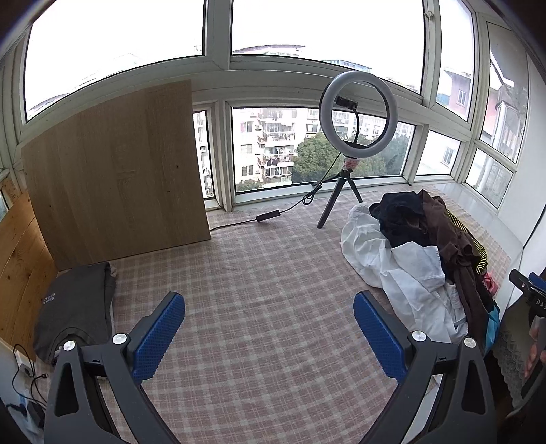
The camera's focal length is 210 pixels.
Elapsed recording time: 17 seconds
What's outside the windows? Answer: Apartment buildings and green trees
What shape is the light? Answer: The light is shaped like a ring.
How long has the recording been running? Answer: The recording has been running for 17 seconds.
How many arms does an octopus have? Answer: An octopus has eight arms.
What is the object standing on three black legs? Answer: It is a ring light on a tripod.
How far does the camera sit from the point at 175,168? No need to be exact. Answer: I'd say 463 mm.
How much distance separates the camera from the checked cloth at pixel 259,307? No need to be exact. Answer: 439 mm, roughly.
